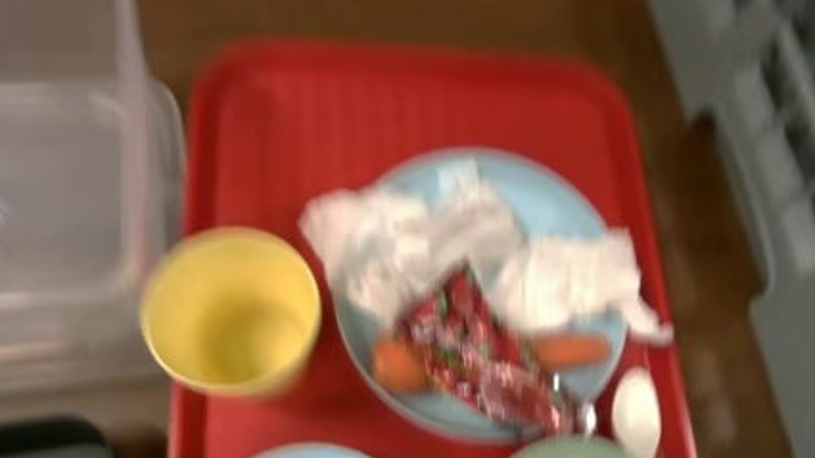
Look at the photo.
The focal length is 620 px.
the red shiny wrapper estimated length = 9.6 centimetres
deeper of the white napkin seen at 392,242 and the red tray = the red tray
